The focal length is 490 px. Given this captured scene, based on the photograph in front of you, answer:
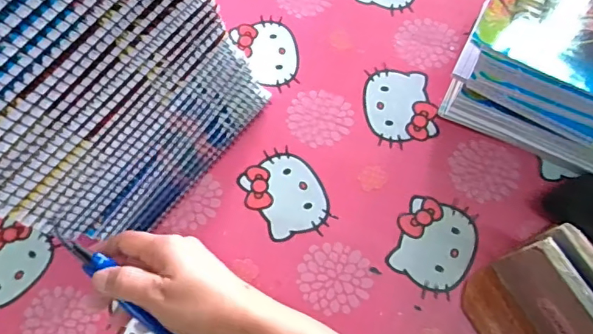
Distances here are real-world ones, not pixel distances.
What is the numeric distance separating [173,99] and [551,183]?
13.78 inches

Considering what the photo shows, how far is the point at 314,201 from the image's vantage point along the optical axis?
47.1 cm

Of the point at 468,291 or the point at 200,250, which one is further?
the point at 468,291

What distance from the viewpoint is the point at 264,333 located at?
315mm

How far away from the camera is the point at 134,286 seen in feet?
1.067

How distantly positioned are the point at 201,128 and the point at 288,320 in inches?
7.84

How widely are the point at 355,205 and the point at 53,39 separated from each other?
293mm

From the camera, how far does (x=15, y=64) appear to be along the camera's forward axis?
0.833 feet

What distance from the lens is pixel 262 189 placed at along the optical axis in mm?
479

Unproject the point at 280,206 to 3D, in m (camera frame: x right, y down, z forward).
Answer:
(-0.014, 0.038, 0.473)

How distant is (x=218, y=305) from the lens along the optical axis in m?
0.320

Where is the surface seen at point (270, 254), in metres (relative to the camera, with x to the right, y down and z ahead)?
(-0.023, 0.081, 0.461)

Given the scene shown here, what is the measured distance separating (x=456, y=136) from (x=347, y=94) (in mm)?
119

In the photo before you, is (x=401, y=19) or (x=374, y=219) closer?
(x=374, y=219)

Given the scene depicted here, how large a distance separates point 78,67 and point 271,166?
0.747 ft

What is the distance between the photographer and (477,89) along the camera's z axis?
1.370 feet

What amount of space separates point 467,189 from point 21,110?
368 mm

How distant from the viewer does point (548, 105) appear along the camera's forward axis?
0.391 metres

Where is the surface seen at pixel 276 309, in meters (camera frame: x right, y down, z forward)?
(-0.012, 0.094, 0.330)

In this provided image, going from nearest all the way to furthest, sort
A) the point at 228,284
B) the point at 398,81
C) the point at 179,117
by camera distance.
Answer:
1. the point at 228,284
2. the point at 179,117
3. the point at 398,81

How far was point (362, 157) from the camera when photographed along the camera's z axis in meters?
0.478

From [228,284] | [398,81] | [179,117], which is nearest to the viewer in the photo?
[228,284]
